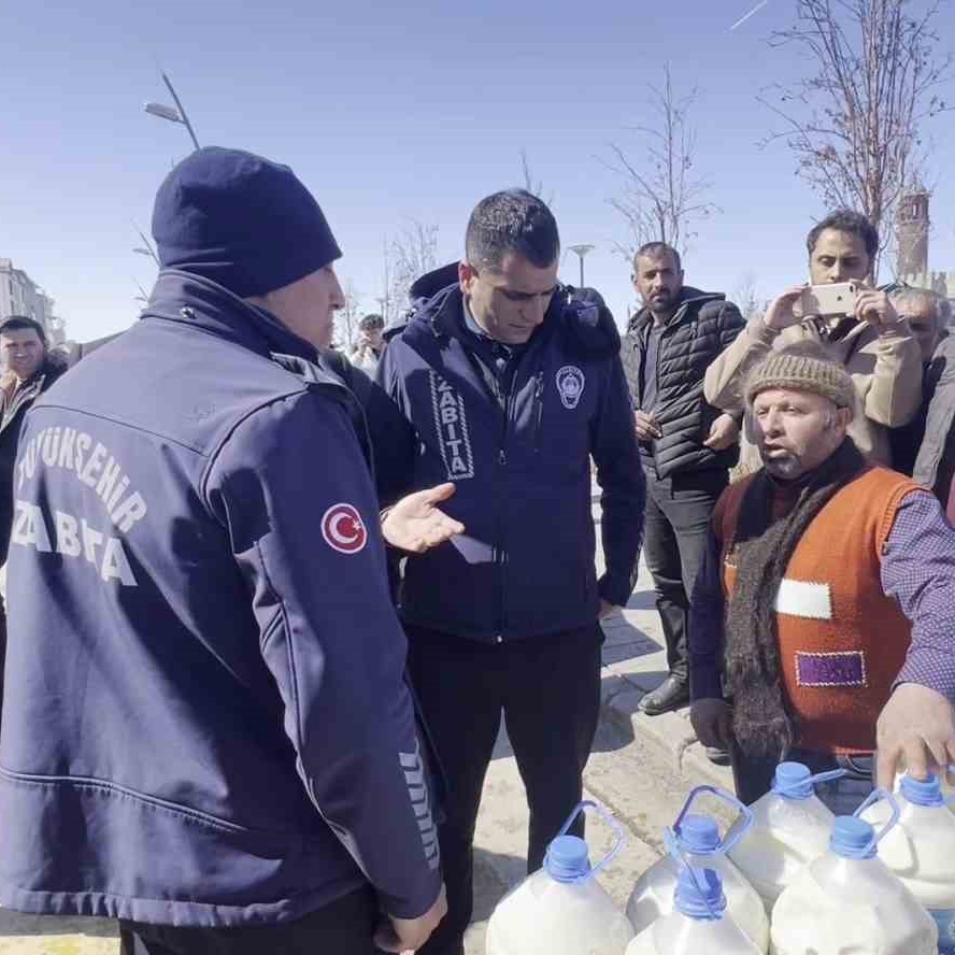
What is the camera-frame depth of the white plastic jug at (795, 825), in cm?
124.3
